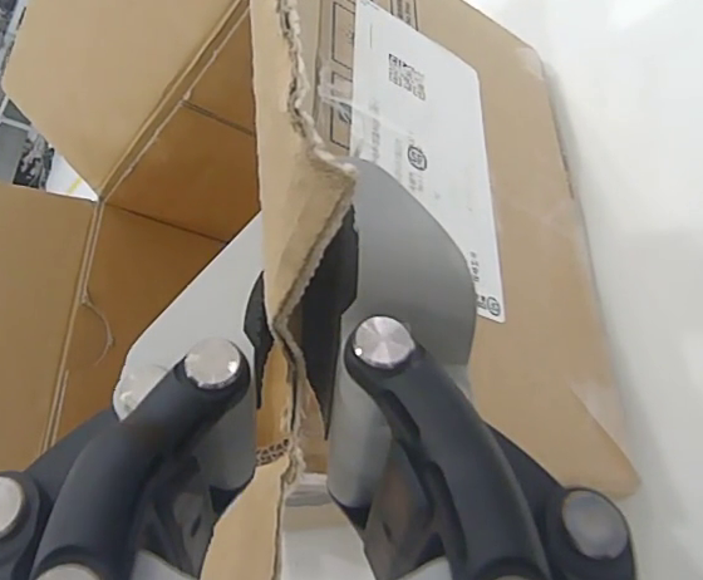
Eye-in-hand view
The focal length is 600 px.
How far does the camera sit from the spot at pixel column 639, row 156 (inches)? approx. 10.9 inches
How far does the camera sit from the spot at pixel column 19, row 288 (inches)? approx. 16.1 inches
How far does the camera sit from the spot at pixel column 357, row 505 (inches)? approx. 3.8 inches
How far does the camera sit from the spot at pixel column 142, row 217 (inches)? approx. 18.7 inches
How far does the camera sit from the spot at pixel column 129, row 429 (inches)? approx. 3.1 inches
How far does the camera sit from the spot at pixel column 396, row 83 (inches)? approx. 8.6 inches
